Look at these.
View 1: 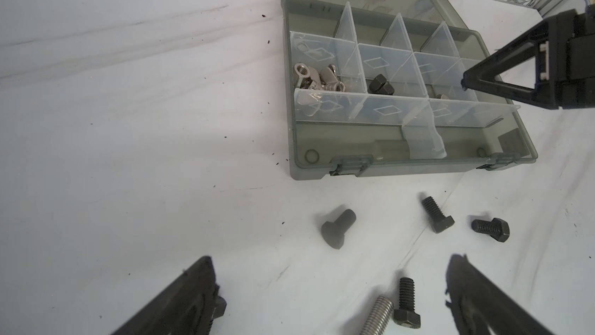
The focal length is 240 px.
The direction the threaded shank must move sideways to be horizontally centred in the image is left.
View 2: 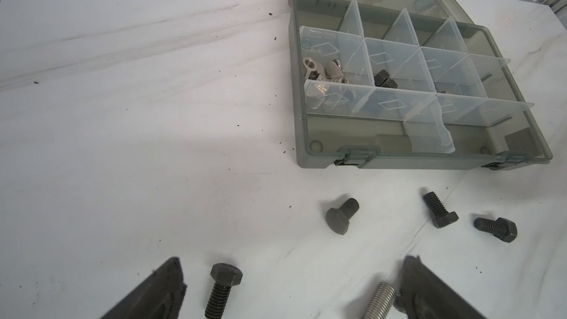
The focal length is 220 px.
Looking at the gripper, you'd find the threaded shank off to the right in this shot.
